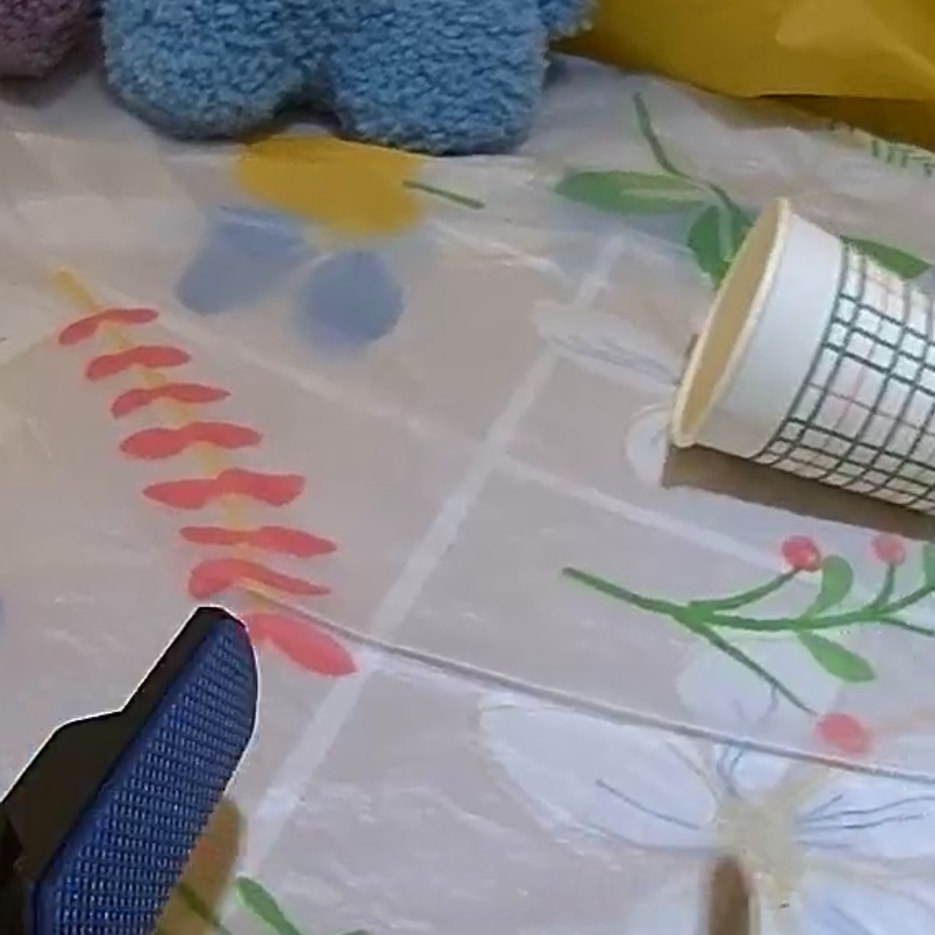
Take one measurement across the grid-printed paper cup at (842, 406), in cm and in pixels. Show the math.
True span ≈ 5.6 cm
Endpoints: (800, 480), (914, 284)
Apparent span = sqrt((914 - 800)^2 + (480 - 284)^2) = 227 px
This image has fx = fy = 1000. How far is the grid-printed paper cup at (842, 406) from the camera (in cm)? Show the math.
Distance from the camera = focal length * true span / apparent span = 1000 * 5.6 / 227 = 24.7 cm
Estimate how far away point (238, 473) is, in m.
0.215
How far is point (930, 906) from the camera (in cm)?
16.8
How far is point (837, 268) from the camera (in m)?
0.234
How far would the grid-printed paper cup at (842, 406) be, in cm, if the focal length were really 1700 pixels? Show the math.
Distance from the camera = focal length * true span / apparent span = 1700 * 5.6 / 227 = 41.9 cm
